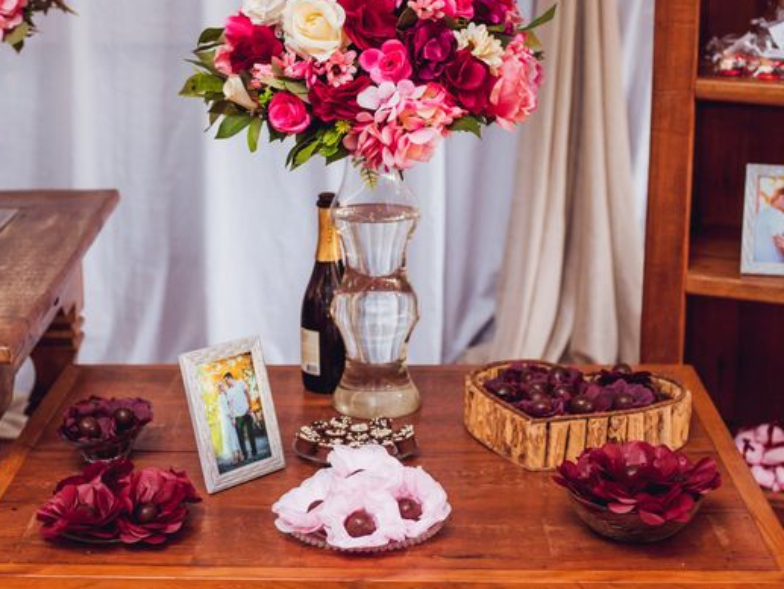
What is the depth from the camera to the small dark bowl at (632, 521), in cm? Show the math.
Edge pixels: (567, 497), (703, 504)
Real span parallel to the image plane: about 13.9 cm
Apparent span = sqrt((703 - 567)^2 + (504 - 497)^2) = 136 px
Focal length: about 1380 px
Depth = focal length * real span / apparent span = 1380 * 13.9 / 136 = 141.0 cm
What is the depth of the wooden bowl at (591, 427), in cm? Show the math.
Edge pixels: (463, 416), (691, 416)
Real span parallel to the image plane: about 26.5 cm
Apparent span = 691 - 463 = 228 px
Depth = focal length * real span / apparent span = 1380 * 26.5 / 228 = 160.4 cm
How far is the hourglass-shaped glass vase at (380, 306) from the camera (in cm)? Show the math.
Edge pixels: (372, 174), (373, 418)
Real span parallel to the image plane: about 29.5 cm
Apparent span = sqrt((373 - 372)^2 + (418 - 174)^2) = 244 px
Depth = focal length * real span / apparent span = 1380 * 29.5 / 244 = 166.8 cm
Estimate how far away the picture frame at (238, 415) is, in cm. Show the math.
Edge pixels: (216, 344), (246, 482)
Real span parallel to the image plane: about 16.1 cm
Apparent span = sqrt((246 - 216)^2 + (482 - 344)^2) = 141 px
Depth = focal length * real span / apparent span = 1380 * 16.1 / 141 = 157.6 cm
